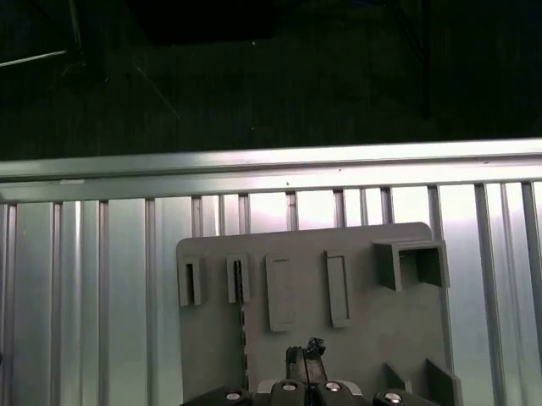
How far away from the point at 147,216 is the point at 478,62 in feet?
4.07

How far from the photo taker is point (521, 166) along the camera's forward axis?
0.28 meters

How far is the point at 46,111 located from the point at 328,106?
3.036 ft

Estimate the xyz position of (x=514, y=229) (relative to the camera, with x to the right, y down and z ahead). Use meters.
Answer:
(0.207, 0.019, 0.282)

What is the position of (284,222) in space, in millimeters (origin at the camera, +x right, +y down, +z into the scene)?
(12, 13, 279)

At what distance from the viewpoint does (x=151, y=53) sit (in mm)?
1109

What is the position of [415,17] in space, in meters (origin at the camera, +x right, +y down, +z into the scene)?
(0.465, -0.611, 1.068)

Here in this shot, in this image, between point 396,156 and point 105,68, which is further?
point 105,68

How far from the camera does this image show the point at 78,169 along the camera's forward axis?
27.7 centimetres

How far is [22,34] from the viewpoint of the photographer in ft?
3.65

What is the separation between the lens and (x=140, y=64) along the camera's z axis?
3.627 feet

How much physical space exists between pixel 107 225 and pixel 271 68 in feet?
3.16

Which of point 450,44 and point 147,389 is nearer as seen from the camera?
point 147,389

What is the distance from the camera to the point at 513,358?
0.28 metres

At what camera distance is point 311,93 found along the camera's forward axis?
1094 millimetres

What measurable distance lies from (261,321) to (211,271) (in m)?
0.06

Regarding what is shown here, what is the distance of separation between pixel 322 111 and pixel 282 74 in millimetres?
180

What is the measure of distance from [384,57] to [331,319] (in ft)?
3.52

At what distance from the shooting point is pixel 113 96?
1.10 metres

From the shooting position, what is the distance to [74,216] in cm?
27.7
